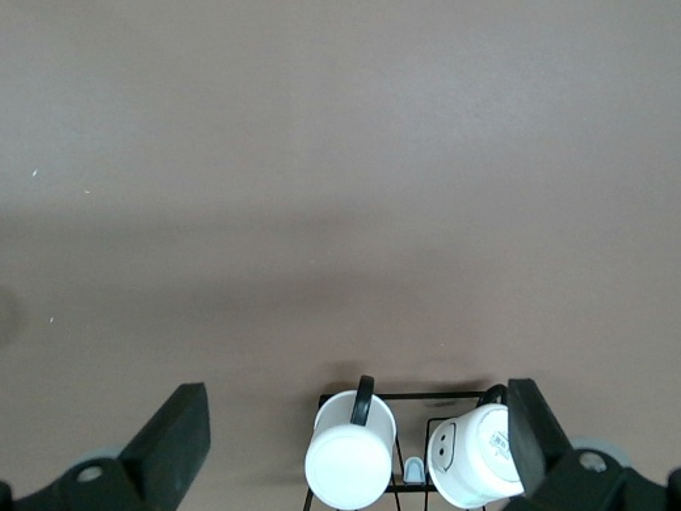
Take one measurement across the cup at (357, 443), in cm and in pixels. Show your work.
True size ≈ 8.1 cm
Opposite edges: (314, 436), (392, 449)
Size in the image = √((392 - 314)² + (449 - 436)²) = 79 px
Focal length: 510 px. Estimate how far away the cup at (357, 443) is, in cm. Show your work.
Depth = focal length × true size / size in the image = 510 × 8.1 / 79 = 52.3 cm
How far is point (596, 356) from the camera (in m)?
0.642
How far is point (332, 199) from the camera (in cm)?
61.7
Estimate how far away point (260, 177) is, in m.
0.613
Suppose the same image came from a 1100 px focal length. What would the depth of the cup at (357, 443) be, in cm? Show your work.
Depth = focal length × true size / size in the image = 1100 × 8.1 / 79 = 112.8 cm
